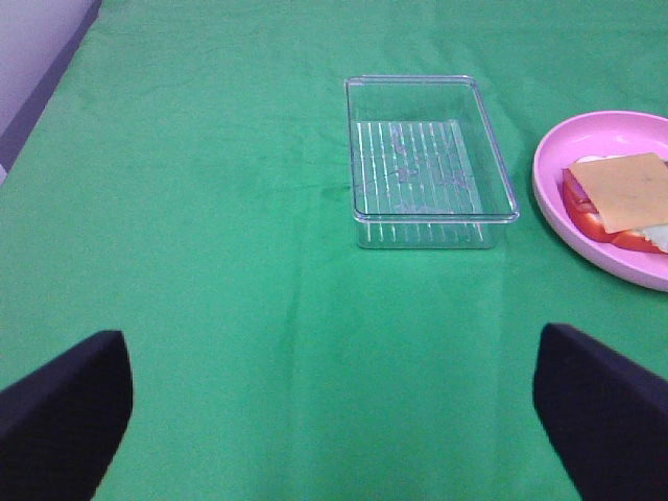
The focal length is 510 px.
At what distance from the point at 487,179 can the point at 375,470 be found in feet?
0.888

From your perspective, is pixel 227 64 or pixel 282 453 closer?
pixel 282 453

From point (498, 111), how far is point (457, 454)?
37.4 cm

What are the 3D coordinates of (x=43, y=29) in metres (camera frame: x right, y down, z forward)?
(-0.340, -0.233, 0.612)

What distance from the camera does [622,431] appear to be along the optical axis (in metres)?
0.090

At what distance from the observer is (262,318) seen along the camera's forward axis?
15.76 inches

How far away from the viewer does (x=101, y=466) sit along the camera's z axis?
4.20 inches

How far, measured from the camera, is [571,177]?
47.9cm

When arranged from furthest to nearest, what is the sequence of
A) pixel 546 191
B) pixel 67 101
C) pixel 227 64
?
pixel 227 64
pixel 67 101
pixel 546 191

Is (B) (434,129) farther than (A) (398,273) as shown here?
Yes

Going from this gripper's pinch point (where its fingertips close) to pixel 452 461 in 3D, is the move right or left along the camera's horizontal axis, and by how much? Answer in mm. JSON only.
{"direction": "right", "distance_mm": 78}

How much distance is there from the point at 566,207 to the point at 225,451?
0.354 metres

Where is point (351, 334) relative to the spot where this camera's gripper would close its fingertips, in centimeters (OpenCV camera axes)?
(1.5, 5.0, 27.3)

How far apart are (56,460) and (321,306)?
12.63 inches

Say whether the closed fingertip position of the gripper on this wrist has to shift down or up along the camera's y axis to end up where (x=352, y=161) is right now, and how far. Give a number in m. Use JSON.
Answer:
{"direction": "up", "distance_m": 0.092}

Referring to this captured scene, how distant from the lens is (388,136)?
1.774 feet

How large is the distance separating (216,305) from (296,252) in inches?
3.19

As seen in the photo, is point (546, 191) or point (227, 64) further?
point (227, 64)

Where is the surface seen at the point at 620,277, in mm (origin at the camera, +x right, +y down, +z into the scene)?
(233, 40, 421)

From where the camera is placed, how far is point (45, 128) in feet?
1.746

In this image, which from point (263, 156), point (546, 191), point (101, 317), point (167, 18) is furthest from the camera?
point (167, 18)

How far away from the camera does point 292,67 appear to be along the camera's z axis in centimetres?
61.4

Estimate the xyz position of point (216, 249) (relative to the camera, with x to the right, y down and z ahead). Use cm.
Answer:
(-9.9, 1.9, 44.1)

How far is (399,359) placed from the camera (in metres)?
0.382

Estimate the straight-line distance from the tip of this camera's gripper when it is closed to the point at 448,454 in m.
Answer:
0.261

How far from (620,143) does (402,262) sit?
273 mm

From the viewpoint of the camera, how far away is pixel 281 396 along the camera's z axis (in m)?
0.362
